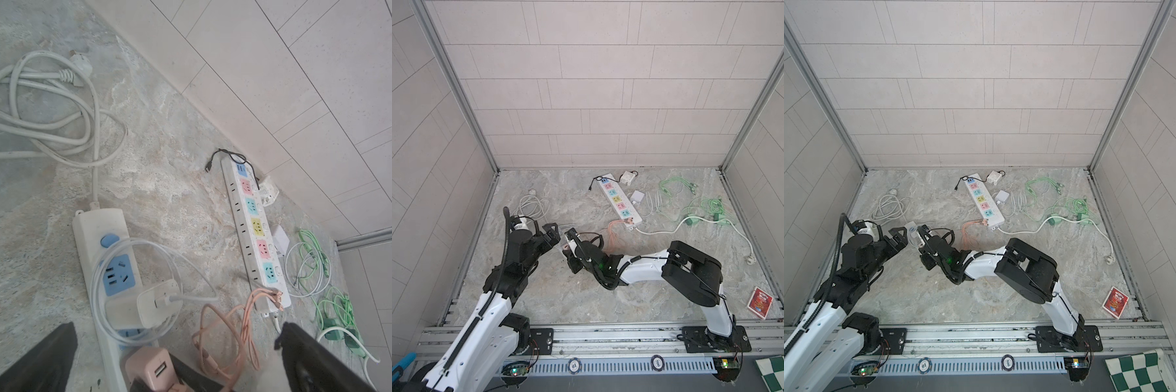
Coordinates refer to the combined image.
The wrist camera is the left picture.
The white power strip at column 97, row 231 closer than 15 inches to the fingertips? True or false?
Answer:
true
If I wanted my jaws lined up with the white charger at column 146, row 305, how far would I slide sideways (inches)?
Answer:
left 0.9
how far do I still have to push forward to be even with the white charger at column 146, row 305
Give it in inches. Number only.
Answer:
2.5
